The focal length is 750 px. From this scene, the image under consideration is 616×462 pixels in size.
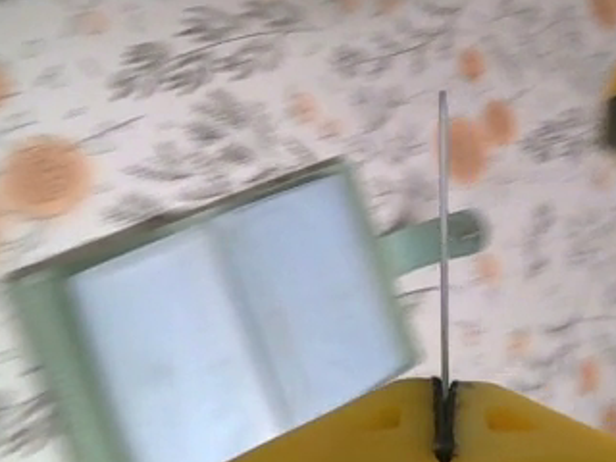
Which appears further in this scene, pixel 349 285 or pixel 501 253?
pixel 501 253

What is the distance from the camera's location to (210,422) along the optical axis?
0.301 m

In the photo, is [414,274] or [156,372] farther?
[414,274]

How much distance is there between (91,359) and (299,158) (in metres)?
0.124

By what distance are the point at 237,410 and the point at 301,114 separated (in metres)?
0.134

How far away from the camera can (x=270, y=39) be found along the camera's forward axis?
348mm

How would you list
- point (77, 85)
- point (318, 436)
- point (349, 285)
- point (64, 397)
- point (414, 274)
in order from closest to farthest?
point (318, 436) < point (64, 397) < point (77, 85) < point (349, 285) < point (414, 274)

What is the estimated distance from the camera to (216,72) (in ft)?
1.082

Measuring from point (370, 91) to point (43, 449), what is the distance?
0.701 feet

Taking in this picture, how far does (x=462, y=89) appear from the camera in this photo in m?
0.421

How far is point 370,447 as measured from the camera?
76mm

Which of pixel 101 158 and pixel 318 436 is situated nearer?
pixel 318 436

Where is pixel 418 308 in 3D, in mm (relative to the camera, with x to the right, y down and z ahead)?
(56, 39, 379)

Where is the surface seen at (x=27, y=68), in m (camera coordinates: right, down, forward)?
(-0.101, -0.060, 0.285)

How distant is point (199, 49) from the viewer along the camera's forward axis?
326 mm

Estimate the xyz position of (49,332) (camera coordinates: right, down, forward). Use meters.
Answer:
(-0.086, 0.033, 0.276)

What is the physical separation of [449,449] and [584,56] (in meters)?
0.487

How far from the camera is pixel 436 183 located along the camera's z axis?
1.305 ft

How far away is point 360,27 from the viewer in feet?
1.255

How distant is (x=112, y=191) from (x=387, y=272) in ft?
0.446

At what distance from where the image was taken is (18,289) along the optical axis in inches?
10.84

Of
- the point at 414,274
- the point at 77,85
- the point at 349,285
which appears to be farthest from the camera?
the point at 414,274

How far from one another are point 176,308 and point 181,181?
0.168ft
